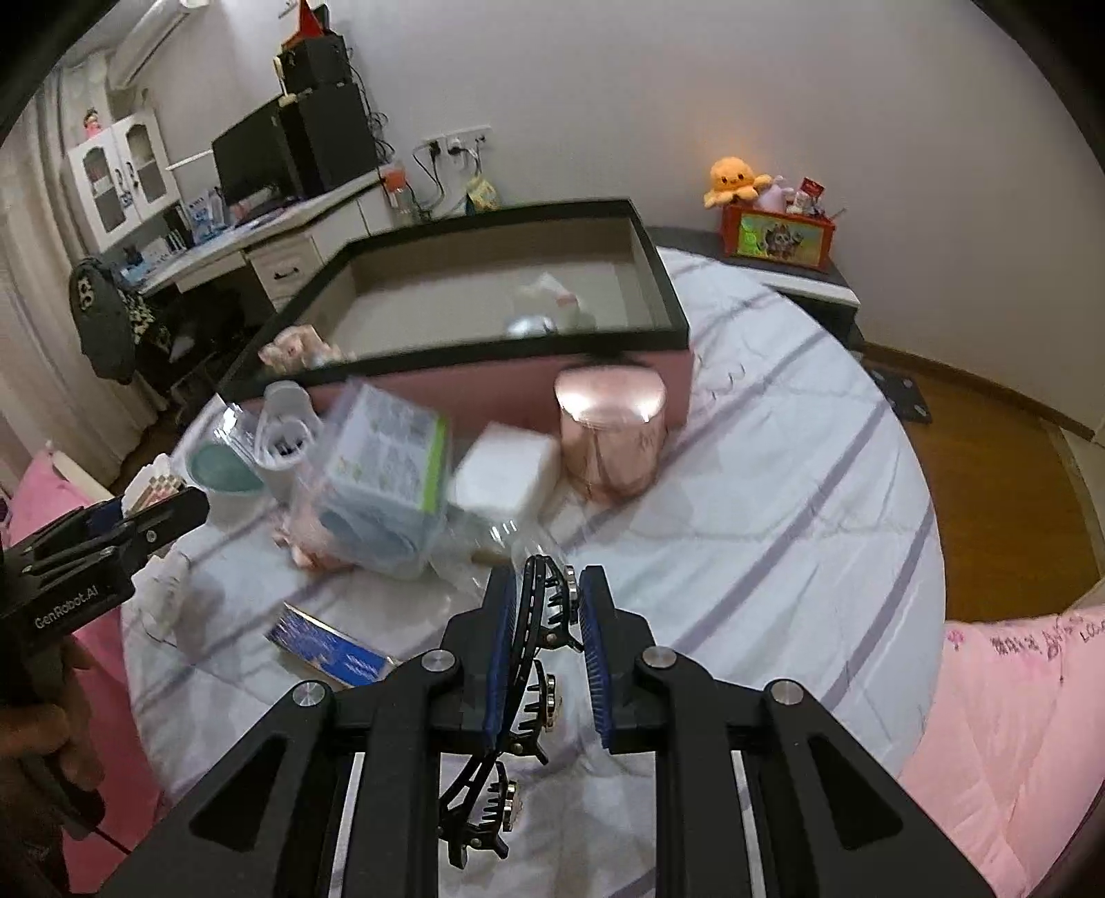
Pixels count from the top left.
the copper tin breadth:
46 mm.
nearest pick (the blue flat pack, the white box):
The blue flat pack.
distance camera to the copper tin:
166 mm.
